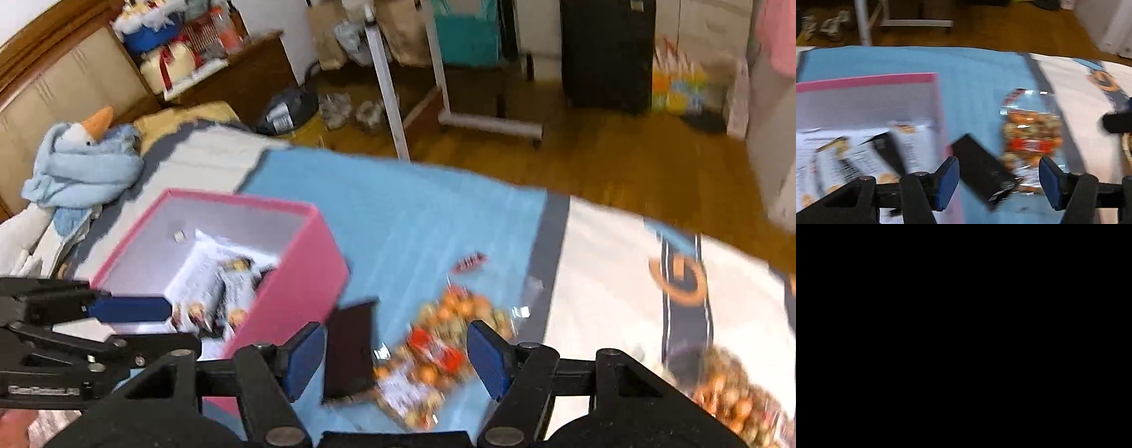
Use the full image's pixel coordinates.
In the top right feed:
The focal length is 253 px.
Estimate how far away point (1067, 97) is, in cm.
47.7
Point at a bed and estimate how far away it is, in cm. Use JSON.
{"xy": [987, 71], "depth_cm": 48.7}
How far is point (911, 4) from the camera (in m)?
1.359
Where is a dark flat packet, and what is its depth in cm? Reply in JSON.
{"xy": [981, 176], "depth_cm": 32.4}
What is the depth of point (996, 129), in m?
0.404
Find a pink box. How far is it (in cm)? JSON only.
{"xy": [839, 86], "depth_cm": 27.6}
